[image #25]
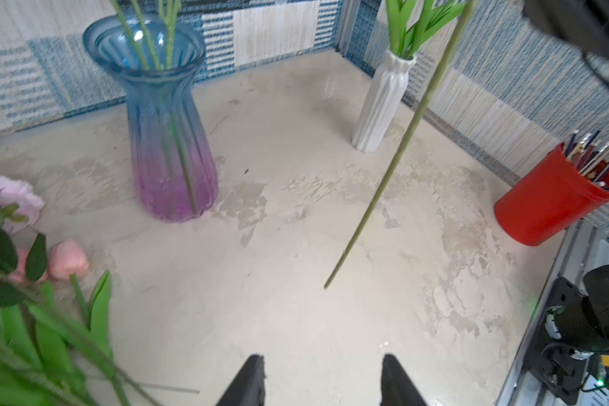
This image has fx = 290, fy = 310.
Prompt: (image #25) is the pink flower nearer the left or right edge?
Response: left

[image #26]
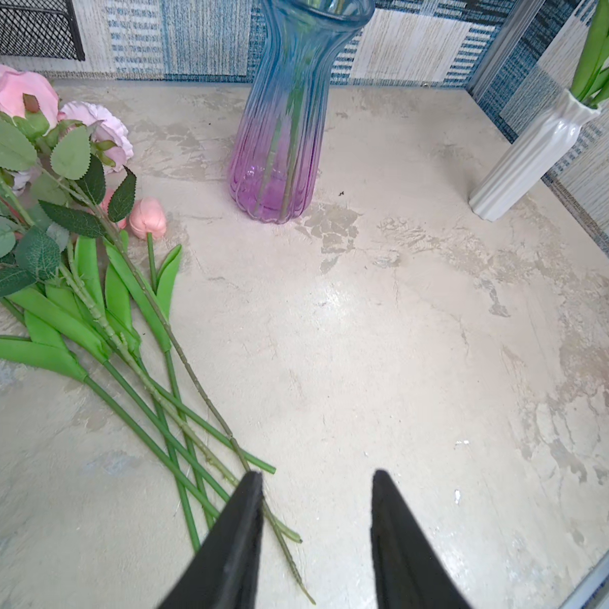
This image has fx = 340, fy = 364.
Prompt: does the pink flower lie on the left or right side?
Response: left

